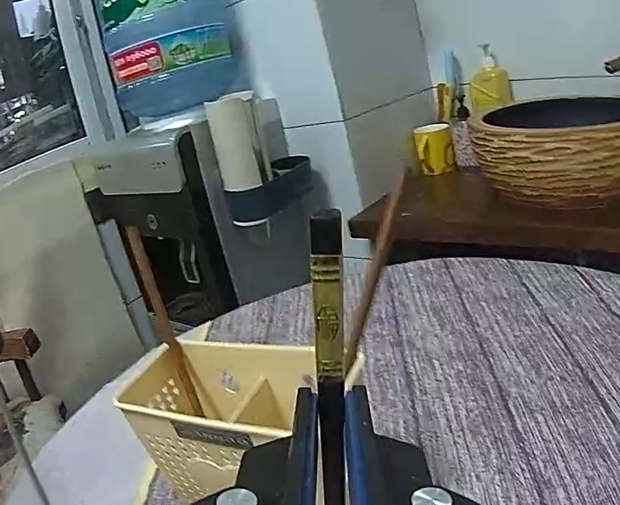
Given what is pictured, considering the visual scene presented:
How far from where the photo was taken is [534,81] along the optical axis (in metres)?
1.055

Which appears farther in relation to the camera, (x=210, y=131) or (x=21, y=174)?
(x=21, y=174)

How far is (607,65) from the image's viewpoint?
2.668 ft

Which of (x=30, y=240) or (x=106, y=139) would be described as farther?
(x=106, y=139)

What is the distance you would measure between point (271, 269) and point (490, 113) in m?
0.556

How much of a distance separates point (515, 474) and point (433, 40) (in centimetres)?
109.6

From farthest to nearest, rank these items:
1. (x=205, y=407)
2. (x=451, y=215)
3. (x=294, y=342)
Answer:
1. (x=451, y=215)
2. (x=294, y=342)
3. (x=205, y=407)

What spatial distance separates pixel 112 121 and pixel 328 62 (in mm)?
554

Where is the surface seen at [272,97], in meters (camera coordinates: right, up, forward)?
(-0.082, 0.330, 1.043)

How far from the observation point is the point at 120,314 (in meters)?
1.146

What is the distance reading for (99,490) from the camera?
0.416 meters

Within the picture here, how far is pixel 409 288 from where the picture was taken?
2.127 ft

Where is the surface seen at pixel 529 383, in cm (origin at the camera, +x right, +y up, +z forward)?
(20.1, -11.9, 42.4)

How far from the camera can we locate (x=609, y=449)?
324mm

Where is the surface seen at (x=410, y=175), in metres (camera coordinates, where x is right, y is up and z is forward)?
(0.232, 0.179, 1.152)

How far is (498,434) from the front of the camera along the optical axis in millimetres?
379

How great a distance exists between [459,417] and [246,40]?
89.2cm

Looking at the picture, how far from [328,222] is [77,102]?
117.5cm

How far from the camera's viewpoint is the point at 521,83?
107.9 centimetres

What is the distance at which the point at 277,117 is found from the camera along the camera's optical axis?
1.049 m

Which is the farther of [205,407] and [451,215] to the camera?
[451,215]

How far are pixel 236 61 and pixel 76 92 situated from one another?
39.3 cm

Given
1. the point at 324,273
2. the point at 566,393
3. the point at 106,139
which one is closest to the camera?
the point at 324,273
